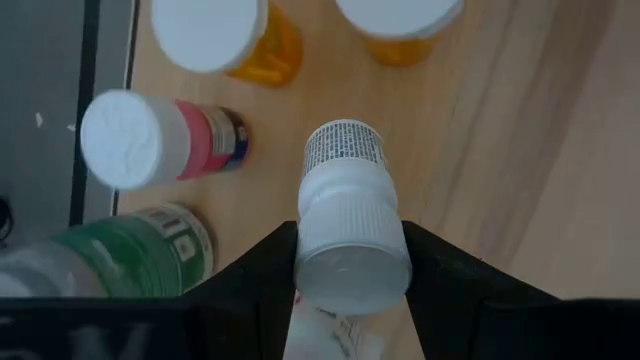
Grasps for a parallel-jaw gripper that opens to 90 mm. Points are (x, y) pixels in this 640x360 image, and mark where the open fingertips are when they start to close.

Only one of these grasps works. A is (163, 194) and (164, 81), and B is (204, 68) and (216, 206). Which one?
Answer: A

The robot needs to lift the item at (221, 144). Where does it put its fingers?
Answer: [[166, 72], [177, 205]]

